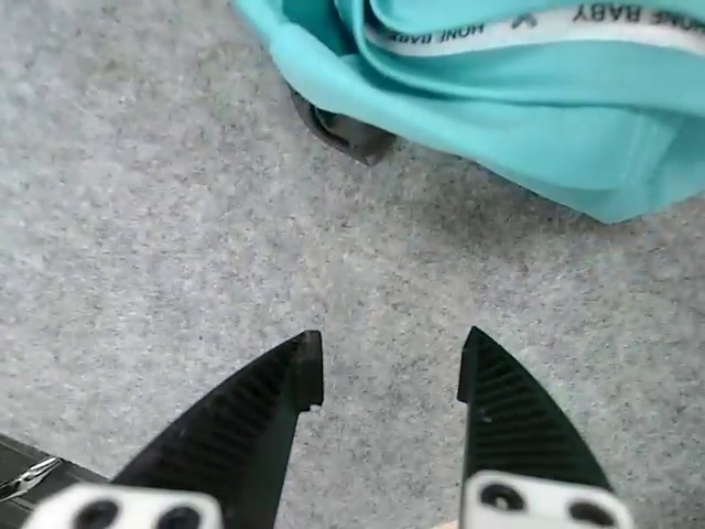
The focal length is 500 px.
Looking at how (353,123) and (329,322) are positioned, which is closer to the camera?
(353,123)

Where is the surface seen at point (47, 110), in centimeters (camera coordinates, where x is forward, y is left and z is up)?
(17.0, 9.9, 5.1)

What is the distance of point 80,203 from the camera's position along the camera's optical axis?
0.18 meters

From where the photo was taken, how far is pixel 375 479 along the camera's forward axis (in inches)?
9.04

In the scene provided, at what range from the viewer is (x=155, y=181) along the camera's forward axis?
179 mm

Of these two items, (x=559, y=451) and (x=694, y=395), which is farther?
(x=694, y=395)

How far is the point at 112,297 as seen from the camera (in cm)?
19.7

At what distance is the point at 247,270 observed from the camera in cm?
19.1

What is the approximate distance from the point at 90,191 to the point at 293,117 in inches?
3.09

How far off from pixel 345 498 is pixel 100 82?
7.89 inches

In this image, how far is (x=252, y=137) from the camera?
0.17m

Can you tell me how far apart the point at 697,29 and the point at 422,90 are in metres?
0.06

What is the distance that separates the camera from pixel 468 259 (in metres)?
0.19

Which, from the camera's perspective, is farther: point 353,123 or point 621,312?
point 621,312

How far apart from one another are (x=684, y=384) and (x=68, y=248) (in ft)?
0.82

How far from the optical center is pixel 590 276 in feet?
0.62

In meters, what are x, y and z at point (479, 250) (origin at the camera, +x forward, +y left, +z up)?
(0.186, -0.051, 0.004)

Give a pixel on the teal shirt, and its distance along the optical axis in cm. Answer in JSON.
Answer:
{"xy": [529, 99], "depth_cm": 10.9}
